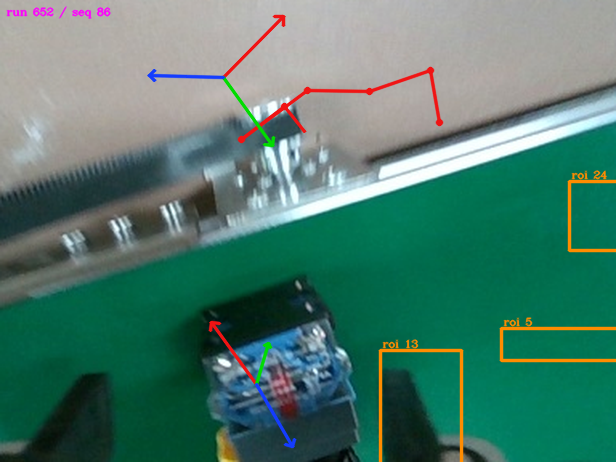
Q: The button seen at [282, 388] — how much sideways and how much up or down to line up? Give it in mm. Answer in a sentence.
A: Slide 10 mm right and 3 mm up.
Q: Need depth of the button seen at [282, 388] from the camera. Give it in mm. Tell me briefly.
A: Approximately 162 mm.
